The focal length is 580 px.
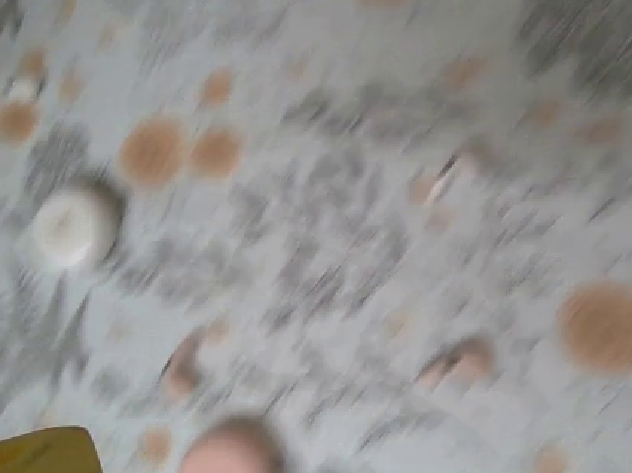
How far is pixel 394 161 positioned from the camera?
11.59 inches

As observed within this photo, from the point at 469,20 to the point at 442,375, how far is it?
18.0 cm

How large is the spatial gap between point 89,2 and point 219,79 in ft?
0.378

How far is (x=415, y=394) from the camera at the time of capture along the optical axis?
0.898 feet

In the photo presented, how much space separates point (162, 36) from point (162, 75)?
0.025 metres

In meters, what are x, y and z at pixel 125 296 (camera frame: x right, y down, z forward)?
(-0.106, 0.034, 0.340)

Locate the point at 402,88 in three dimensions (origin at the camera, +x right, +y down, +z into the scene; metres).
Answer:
(0.045, -0.077, 0.299)

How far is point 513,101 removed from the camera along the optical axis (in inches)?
10.91

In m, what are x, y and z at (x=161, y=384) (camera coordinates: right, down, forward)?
(-0.082, 0.080, 0.323)

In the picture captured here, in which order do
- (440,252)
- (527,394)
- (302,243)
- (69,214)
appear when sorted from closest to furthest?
(527,394) < (440,252) < (302,243) < (69,214)

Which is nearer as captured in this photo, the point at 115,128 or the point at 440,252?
the point at 440,252

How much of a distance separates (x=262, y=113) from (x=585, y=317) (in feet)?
0.651

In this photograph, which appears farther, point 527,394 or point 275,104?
point 275,104

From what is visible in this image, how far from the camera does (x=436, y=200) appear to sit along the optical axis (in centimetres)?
28.3

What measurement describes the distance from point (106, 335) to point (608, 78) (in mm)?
299

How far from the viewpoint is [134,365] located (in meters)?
0.331

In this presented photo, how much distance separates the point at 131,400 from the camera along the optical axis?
0.328m

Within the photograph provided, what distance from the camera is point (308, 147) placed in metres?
0.313

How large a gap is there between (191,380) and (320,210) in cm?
11.3

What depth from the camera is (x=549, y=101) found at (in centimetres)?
27.1

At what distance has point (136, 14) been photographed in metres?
0.369

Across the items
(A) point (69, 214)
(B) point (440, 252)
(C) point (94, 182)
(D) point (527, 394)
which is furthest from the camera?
(C) point (94, 182)
